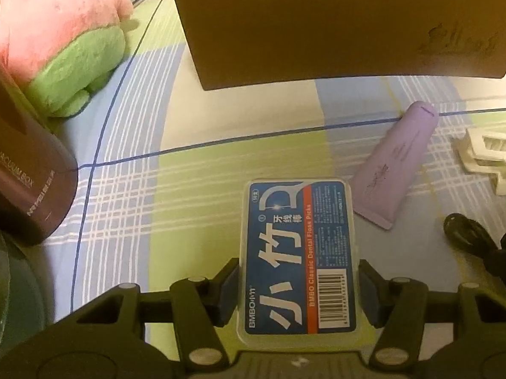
(1) Which direction, right or left as seen in the image, should the pink plush toy be nudged to get it closer to the purple tube?
Solution: right
(2) If this shot were displayed mirrored, like a selfie preview, is the pink plush toy on the right or left of the purple tube?
Solution: right
